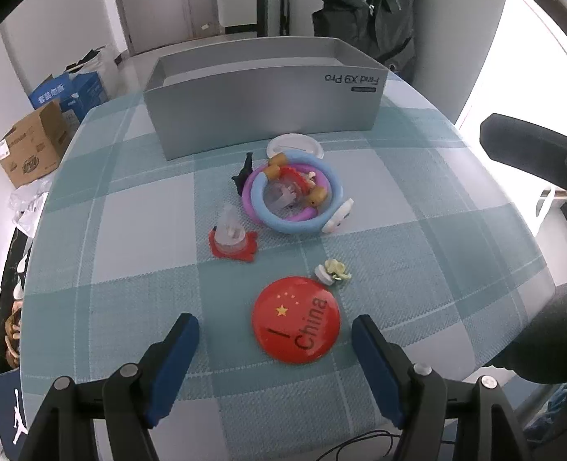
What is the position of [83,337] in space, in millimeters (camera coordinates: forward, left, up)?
(103, 117, -59)

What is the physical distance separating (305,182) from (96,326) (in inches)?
5.89

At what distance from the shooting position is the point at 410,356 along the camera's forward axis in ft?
0.355

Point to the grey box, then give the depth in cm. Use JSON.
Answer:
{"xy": [266, 103], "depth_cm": 16.7}

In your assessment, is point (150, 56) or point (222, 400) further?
point (150, 56)

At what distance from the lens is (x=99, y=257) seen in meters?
0.133

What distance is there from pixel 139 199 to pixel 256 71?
0.393 feet

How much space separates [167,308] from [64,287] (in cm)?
8.5

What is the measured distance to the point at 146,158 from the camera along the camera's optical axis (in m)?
0.184

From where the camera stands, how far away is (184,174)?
0.567 ft

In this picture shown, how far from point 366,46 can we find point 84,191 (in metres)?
0.488

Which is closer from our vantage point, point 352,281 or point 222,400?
point 222,400

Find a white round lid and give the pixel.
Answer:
(295,146)

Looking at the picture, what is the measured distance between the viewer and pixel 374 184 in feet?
0.566

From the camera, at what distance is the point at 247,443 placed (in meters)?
0.083

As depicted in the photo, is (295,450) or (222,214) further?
(222,214)

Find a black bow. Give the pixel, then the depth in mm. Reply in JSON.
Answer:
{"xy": [244, 171], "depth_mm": 154}

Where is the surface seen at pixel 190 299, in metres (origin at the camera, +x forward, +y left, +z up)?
(0.123, 0.049, -0.036)

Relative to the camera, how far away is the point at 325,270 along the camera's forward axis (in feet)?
0.418

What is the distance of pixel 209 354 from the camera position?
0.107m
